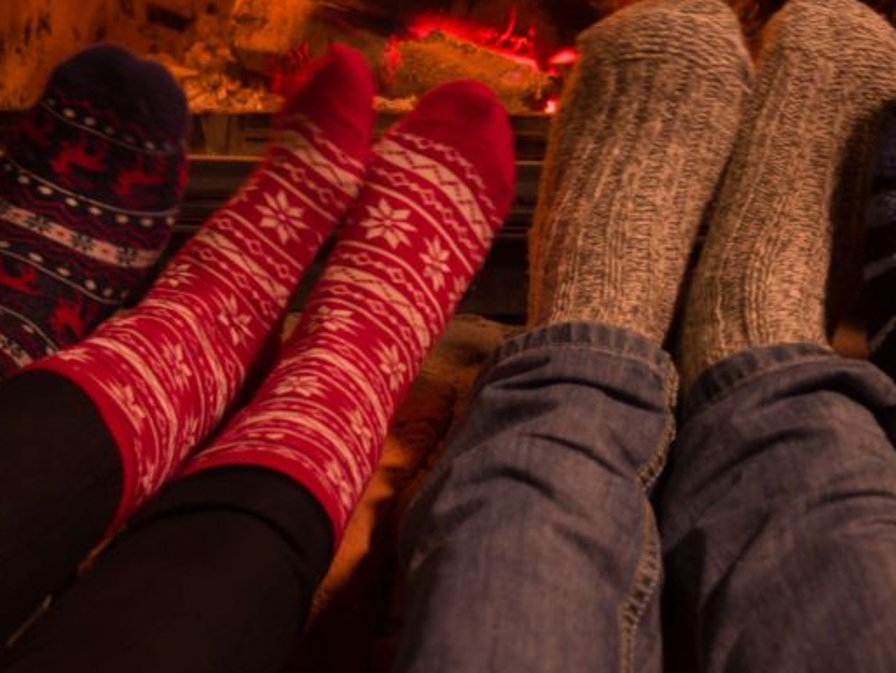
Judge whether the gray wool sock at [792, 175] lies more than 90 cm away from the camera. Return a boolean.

True

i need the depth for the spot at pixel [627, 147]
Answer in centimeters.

122.5 cm

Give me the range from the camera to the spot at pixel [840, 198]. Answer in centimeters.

123.3 cm

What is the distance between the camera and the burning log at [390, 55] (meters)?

1.448 m

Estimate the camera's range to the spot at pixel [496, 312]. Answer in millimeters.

1413 mm

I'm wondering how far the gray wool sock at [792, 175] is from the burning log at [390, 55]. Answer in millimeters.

358 mm

